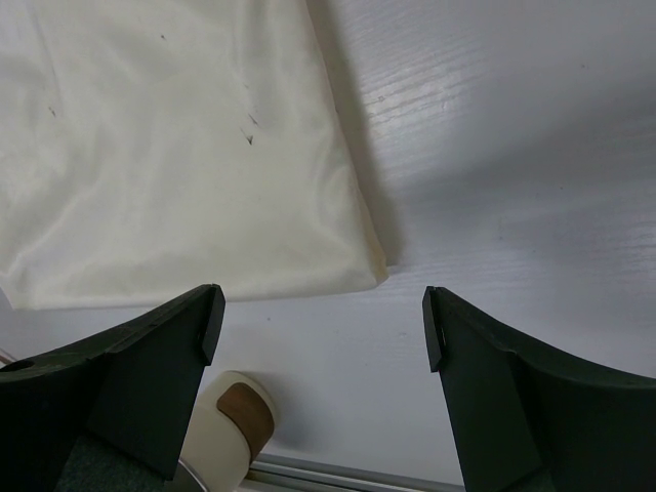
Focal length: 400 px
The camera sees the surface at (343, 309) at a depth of 24.9 centimetres.
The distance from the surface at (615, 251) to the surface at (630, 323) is 3.6 centimetres.
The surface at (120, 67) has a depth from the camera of 24.7 centimetres.
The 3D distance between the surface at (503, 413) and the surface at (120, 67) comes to 27.7 centimetres.
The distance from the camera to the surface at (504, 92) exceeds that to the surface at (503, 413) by 8.2 centimetres.
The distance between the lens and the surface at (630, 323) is 17.8 centimetres.
